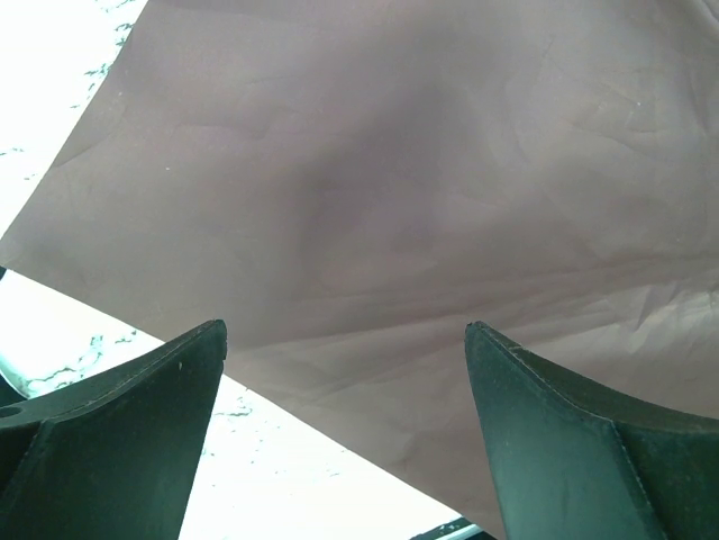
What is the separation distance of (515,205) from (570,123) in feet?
0.141

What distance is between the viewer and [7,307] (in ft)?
0.736

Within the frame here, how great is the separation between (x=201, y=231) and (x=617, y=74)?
201 mm

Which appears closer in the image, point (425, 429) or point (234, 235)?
point (234, 235)

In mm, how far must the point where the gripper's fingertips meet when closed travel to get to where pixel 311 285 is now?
77

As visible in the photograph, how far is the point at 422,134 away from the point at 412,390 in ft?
0.459

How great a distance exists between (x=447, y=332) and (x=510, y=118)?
11.0 cm

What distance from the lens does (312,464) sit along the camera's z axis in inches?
10.82

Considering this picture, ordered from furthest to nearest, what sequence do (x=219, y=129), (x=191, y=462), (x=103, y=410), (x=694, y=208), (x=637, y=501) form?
(x=694, y=208) > (x=219, y=129) > (x=191, y=462) > (x=103, y=410) > (x=637, y=501)

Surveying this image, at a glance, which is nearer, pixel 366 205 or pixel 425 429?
pixel 366 205

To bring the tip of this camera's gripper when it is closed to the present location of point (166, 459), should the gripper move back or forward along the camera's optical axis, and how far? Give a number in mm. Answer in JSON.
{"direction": "back", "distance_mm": 43}

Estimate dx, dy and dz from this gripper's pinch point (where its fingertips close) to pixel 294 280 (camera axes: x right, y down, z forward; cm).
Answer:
(-2.8, -1.6, 7.2)

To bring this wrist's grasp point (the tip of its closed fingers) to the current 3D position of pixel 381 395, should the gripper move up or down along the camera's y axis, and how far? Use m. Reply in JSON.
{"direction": "down", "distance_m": 0.050}

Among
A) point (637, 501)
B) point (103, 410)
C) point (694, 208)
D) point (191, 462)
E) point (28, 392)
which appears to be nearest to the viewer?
point (637, 501)

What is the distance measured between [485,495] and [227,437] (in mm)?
167

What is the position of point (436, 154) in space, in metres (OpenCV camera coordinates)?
(0.034, -0.055, 0.201)

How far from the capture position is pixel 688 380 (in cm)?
25.3

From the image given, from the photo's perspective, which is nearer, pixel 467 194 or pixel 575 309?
pixel 467 194

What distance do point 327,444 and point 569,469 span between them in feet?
0.698

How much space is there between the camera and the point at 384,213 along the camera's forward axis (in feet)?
0.690

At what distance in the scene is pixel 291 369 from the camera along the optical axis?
0.243 meters

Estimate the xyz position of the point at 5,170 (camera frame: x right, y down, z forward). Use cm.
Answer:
(-16.2, -4.8, 19.8)

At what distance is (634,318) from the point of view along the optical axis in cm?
23.7

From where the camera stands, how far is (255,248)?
214 millimetres

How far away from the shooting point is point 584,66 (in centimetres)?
18.8

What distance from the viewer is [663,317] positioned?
238 millimetres

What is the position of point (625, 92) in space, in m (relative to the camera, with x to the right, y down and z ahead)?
(0.117, -0.081, 0.193)
